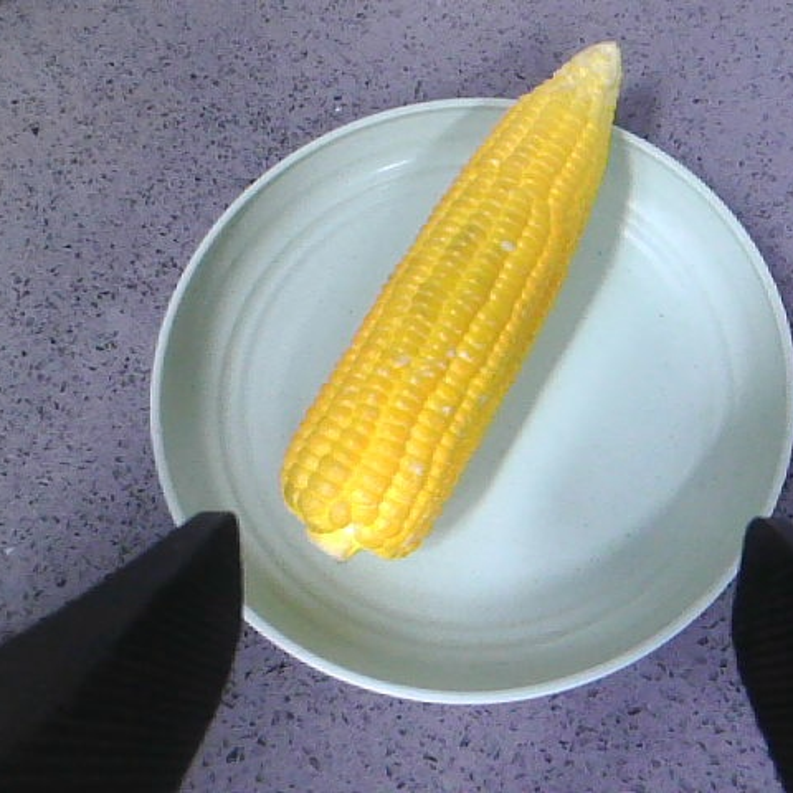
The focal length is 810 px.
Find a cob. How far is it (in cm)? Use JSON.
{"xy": [384, 445], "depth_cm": 21.5}
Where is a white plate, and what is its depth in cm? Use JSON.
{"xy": [585, 537], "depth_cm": 25.2}
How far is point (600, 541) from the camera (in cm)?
25.1
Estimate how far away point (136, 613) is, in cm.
8.6
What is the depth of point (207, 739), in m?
0.239
